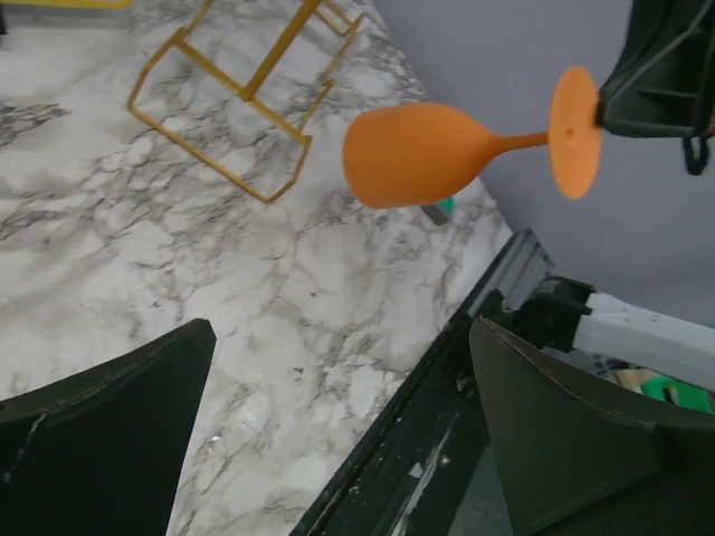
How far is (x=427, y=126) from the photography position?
0.308m

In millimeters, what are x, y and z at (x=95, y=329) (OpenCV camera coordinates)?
(-188, 40, 307)

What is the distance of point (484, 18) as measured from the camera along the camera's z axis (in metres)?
0.676

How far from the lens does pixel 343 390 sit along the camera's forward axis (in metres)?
0.431

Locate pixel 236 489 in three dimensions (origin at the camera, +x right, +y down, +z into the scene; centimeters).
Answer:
(-9.6, 16.6, 33.4)

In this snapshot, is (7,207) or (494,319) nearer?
(7,207)

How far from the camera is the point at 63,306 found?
0.299m

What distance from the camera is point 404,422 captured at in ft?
1.537

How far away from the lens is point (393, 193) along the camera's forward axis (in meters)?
0.341

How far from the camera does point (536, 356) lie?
0.106 m

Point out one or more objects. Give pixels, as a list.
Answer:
- orange wine glass (419, 153)

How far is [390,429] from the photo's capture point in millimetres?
454

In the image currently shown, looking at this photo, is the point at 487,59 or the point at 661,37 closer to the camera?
the point at 661,37

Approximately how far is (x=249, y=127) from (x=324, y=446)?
12.96 inches

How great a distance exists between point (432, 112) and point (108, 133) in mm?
265

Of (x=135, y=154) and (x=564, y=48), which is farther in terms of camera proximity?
(x=564, y=48)

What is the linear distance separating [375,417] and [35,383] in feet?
0.954

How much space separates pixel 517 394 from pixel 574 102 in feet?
0.701
